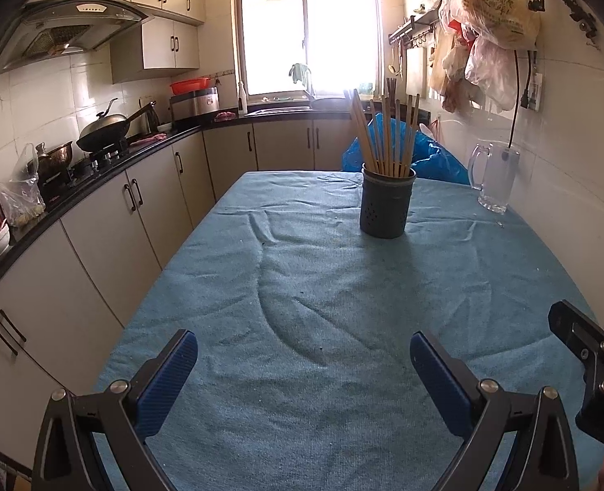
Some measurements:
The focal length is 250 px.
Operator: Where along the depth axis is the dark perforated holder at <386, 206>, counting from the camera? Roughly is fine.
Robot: ~13in
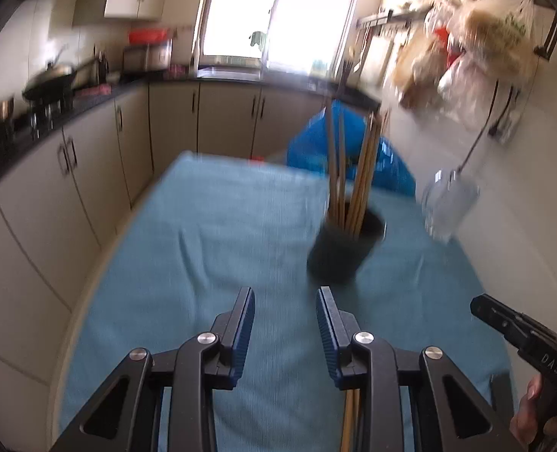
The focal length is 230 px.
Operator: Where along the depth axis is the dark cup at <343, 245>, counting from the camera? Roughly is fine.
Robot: ~10in
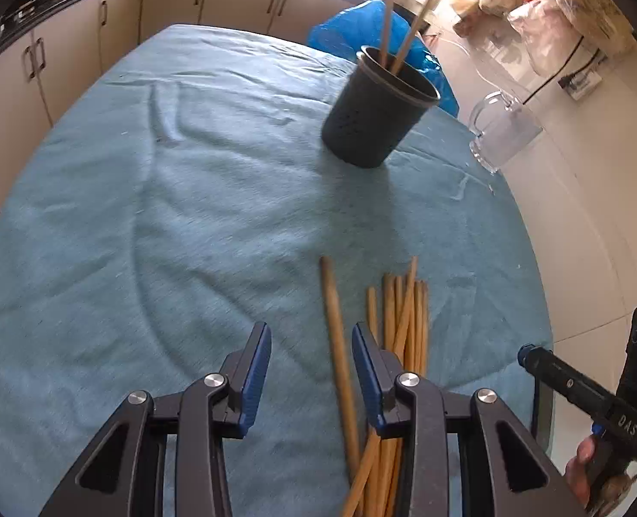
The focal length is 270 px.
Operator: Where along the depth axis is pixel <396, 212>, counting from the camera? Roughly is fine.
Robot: ~9in
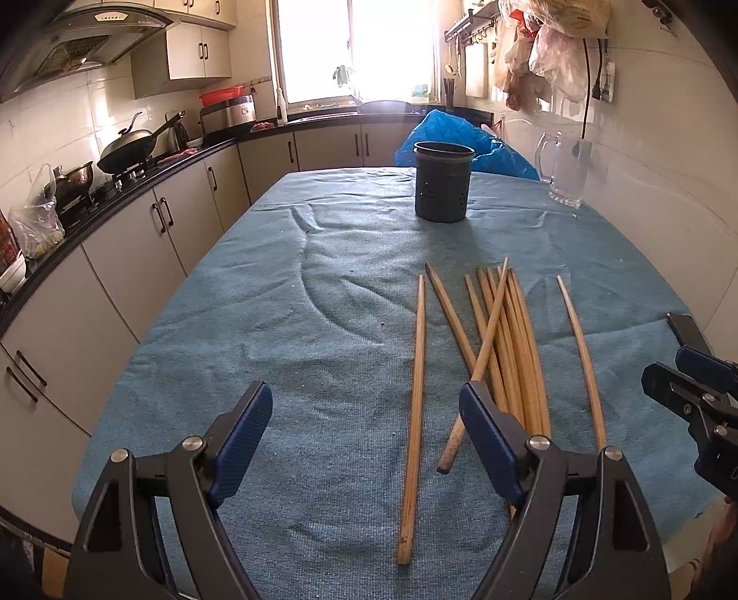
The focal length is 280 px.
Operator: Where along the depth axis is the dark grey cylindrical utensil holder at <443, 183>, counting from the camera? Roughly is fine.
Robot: ~13in
